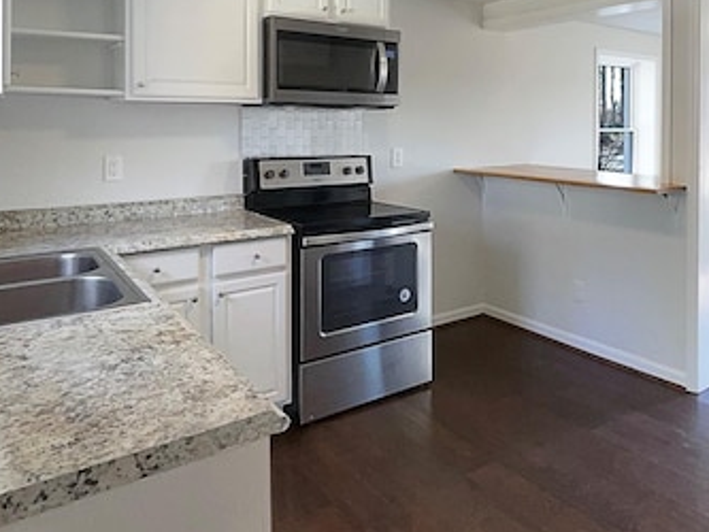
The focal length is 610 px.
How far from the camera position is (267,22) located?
2.97 metres

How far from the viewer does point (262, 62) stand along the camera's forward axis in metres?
3.02

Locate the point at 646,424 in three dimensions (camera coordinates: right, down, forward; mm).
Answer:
(1372, 734, 2821)

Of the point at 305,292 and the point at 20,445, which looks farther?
the point at 305,292

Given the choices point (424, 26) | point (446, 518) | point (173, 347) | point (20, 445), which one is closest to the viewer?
point (20, 445)

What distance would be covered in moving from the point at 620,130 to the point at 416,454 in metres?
4.24

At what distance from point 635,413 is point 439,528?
1.31 meters

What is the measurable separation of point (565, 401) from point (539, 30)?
2.92 m

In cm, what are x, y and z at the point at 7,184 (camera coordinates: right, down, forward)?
(-150, -37, 284)

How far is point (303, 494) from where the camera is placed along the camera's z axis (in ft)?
8.01

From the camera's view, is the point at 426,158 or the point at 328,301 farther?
the point at 426,158

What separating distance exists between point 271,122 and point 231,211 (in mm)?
555

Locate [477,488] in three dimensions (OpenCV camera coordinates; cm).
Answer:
(49, 84, 241)

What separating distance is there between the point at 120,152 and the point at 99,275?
116cm

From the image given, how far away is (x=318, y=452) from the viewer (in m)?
2.76

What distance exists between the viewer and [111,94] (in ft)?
9.02

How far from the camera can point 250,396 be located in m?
1.14

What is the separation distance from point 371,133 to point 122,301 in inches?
92.6

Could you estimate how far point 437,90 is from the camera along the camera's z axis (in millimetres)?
4066

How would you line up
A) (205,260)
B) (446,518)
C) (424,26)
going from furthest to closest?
(424,26), (205,260), (446,518)

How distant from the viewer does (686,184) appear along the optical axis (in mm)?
3000

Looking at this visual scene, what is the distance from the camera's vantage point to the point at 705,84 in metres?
2.90

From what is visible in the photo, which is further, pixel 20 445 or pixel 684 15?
pixel 684 15
